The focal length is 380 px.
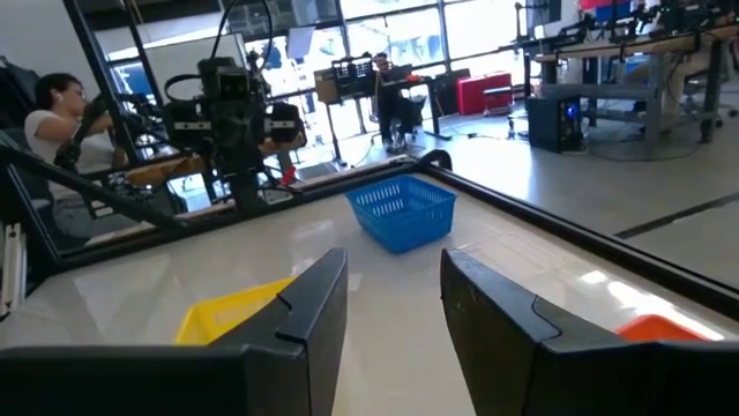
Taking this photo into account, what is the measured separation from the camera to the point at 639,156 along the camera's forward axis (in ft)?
9.231

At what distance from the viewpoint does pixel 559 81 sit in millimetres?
3442

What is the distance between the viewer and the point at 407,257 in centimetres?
49.8

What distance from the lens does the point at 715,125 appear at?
10.125ft

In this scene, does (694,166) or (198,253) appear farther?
(694,166)

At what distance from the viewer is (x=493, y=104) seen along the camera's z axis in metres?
4.055

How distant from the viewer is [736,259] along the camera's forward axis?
1562 millimetres

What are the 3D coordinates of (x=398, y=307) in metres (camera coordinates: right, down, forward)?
(0.033, 0.106, 0.388)

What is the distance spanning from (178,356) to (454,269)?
0.233 feet

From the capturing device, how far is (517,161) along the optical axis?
3239mm

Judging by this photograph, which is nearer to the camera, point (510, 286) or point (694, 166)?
point (510, 286)

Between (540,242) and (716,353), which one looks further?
(540,242)

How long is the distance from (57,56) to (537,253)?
3.098 metres

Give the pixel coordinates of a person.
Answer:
[46,97]

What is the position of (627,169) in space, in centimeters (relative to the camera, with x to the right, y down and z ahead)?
(183.8, -25.7, 262.6)

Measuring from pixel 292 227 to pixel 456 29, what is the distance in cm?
382.3

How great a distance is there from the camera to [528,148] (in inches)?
137.18

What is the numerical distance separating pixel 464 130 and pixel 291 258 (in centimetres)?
379.8
